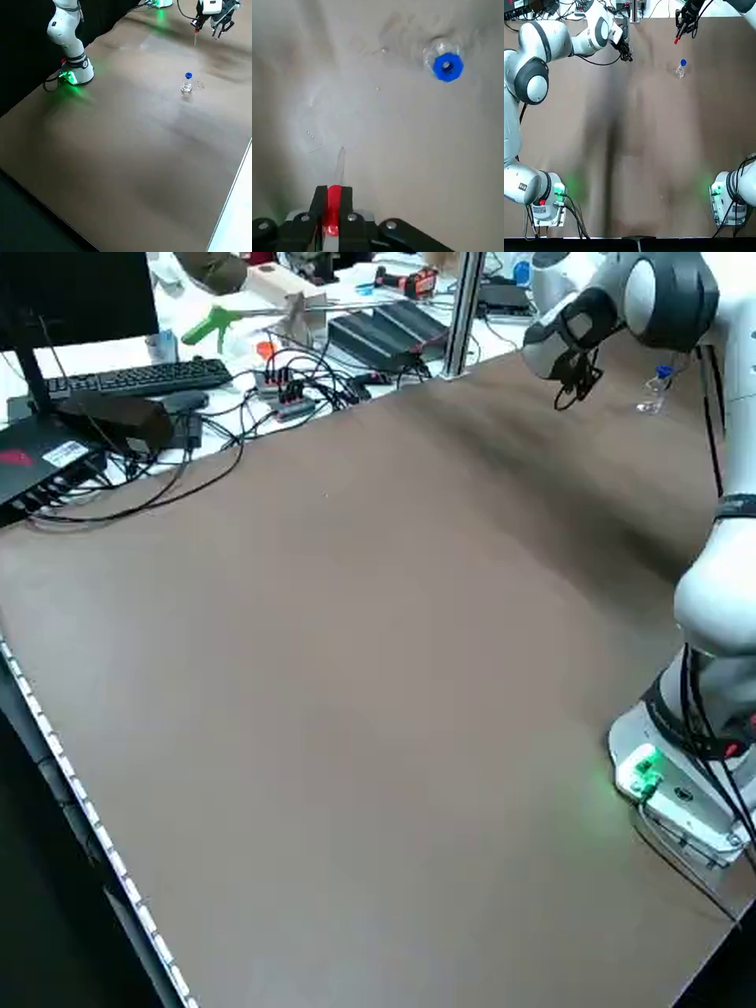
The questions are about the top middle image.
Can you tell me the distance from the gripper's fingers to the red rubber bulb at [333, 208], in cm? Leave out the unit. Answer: 1.7
